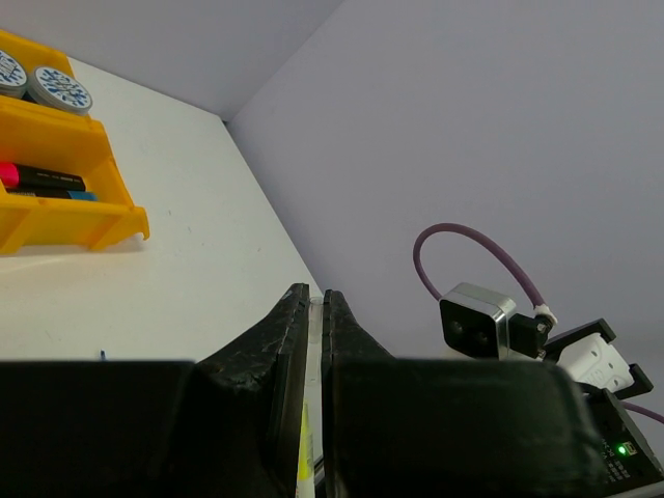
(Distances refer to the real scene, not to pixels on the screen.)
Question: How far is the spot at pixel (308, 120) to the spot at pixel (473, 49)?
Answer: about 13.6 in

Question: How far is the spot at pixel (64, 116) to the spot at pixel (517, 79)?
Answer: about 26.3 in

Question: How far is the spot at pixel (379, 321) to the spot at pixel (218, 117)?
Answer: about 22.5 in

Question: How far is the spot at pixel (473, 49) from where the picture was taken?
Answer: about 28.2 in

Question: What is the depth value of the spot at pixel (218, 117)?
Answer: about 36.1 in

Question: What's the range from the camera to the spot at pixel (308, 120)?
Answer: about 34.0 in

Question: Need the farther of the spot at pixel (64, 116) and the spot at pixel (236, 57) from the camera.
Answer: the spot at pixel (236, 57)

